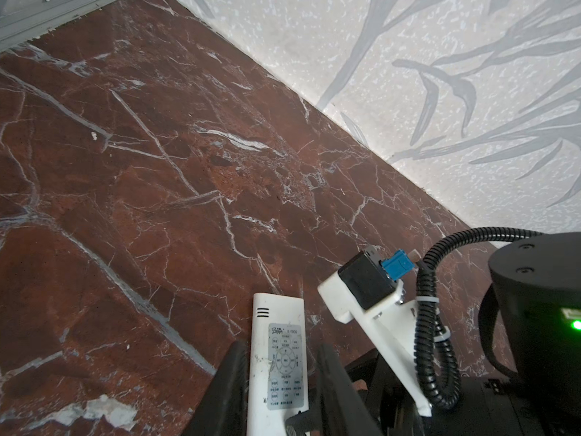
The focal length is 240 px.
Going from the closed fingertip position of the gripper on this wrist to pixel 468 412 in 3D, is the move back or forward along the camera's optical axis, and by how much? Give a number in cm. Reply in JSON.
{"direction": "forward", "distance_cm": 4.6}

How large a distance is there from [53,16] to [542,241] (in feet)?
1.550

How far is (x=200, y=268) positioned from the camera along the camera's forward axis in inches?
9.05

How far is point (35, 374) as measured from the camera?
0.485 feet

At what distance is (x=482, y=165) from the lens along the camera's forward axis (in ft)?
1.806

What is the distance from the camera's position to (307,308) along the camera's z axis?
0.274 m

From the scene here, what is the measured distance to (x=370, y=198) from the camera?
0.437 metres

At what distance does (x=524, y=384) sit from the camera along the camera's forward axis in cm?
13.3

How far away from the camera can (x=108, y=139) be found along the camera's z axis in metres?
0.234

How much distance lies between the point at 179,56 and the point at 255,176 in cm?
19.3

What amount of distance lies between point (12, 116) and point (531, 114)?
0.732 meters

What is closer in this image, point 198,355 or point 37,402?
point 37,402

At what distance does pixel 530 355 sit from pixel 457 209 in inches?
23.77

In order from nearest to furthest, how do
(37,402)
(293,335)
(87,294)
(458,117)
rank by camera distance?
(37,402) → (87,294) → (293,335) → (458,117)

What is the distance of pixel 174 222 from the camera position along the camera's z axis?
235mm

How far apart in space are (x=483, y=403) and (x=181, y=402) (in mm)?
197

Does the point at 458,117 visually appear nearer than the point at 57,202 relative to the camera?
No

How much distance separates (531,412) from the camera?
0.424 feet

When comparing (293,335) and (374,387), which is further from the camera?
(293,335)

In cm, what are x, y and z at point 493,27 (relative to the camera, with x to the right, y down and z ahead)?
(31.1, -27.3, 38.1)

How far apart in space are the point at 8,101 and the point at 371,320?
33.5 centimetres

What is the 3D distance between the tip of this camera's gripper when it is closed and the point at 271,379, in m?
0.022

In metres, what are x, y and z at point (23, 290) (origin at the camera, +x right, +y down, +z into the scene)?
(-0.181, 0.046, 0.160)

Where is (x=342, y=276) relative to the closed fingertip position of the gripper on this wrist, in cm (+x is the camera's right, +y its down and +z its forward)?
(3.9, -1.3, 7.6)

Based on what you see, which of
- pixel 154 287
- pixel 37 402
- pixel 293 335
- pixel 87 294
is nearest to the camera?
pixel 37 402

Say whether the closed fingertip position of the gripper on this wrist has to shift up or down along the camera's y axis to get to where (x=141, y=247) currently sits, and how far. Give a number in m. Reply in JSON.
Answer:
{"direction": "up", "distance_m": 0.026}

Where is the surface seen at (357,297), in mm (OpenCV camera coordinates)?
(45, 50, 165)
